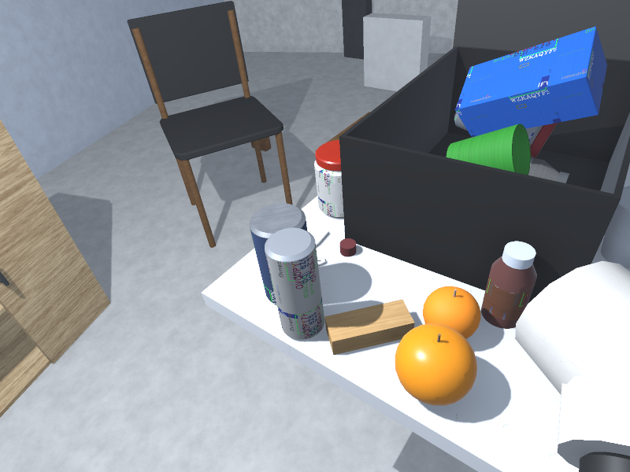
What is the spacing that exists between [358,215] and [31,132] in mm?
2540

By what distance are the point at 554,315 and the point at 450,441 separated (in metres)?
0.178

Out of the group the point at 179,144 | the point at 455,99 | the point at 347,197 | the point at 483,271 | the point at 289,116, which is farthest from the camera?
the point at 289,116

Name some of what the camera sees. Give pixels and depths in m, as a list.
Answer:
- cup [496, 149]: 0.480 m
- block [368, 326]: 0.468 m
- can [296, 282]: 0.427 m
- cap [347, 247]: 0.591 m

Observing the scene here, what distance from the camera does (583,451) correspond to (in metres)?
0.255

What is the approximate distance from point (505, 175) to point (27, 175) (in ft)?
4.345

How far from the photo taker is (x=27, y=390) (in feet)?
4.400

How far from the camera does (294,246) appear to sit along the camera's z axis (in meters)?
0.419

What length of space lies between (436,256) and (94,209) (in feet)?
6.796

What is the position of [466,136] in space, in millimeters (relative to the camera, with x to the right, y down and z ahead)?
(306, -201, 839)

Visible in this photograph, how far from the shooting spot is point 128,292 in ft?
5.417

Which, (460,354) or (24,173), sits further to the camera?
(24,173)

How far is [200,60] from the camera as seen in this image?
5.736 feet

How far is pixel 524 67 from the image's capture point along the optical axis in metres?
0.545

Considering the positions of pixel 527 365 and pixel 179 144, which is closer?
pixel 527 365

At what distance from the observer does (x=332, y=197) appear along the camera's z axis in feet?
2.108

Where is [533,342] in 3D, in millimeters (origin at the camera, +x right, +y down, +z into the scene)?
(159, 78, 302)

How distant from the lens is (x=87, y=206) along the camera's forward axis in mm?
2177
